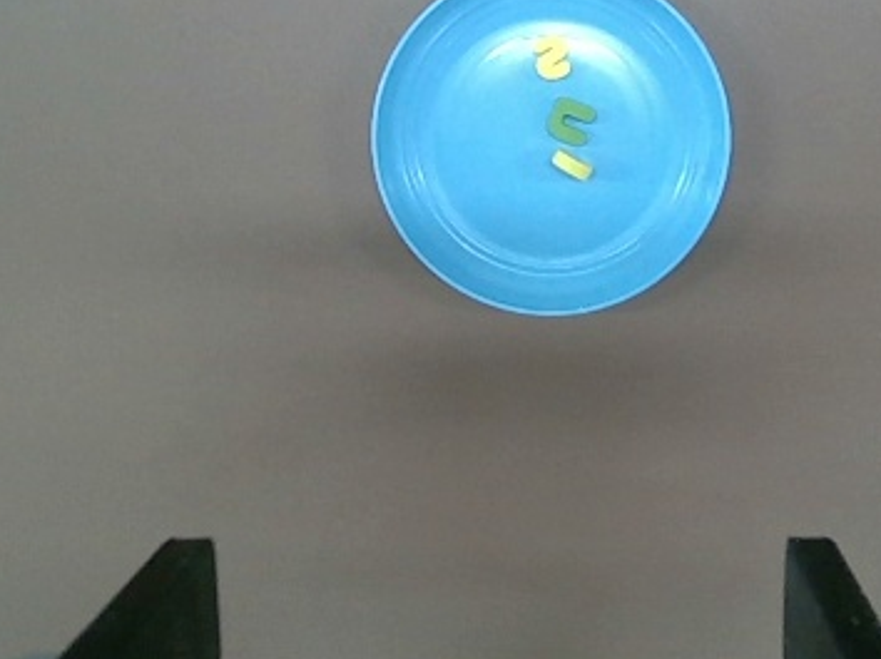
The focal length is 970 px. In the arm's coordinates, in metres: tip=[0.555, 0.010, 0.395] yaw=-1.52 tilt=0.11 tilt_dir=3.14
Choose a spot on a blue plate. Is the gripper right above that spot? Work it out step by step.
Blue plate: at (548, 135)
Spot straight below the gripper: (550, 170)
Offset right in the image ≈ 0.000 m
Offset up in the image ≈ 0.019 m
Image right, in the arm's axes = (cos(yaw), sin(yaw)) = (cos(-1.52), sin(-1.52)) = (0.051, -0.999)
Image up, in the arm's axes = (-sin(yaw), cos(yaw)) = (0.999, 0.051)
Move = offset right × image right + offset up × image up = 0.000 × (0.051, -0.999) + 0.019 × (0.999, 0.051) = (0.019, 0.001) m
Goal = tip + move = (0.555, 0.010) + (0.019, 0.001) = (0.574, 0.011) m
Length of the move = √(0.019² + 0.001²) = 0.019 m
Lined up (within 0.02 m)? 0.019 < 0.02, so yes
